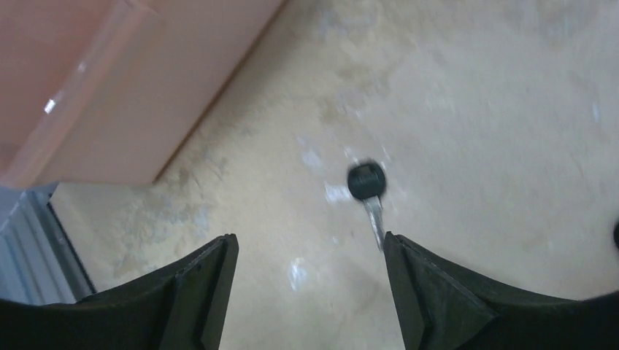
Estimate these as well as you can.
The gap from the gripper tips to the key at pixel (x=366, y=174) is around 9.2 centimeters.
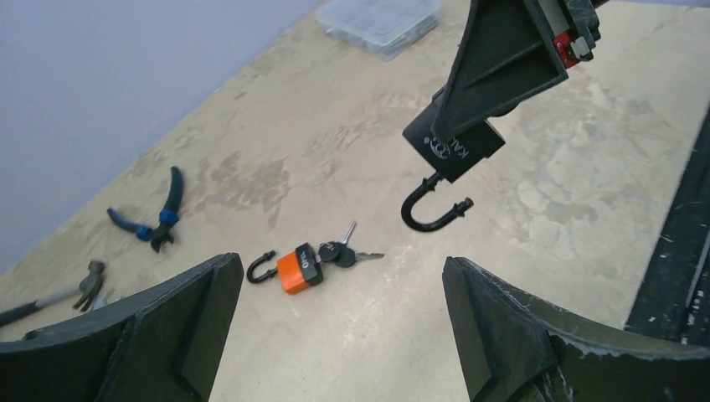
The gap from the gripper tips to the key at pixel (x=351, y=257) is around 24.5 centimeters.
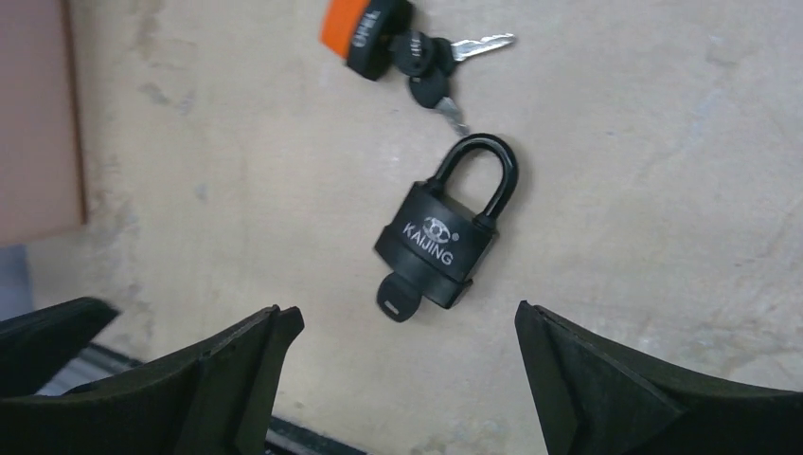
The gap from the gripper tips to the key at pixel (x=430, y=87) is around 12.7 centimeters.
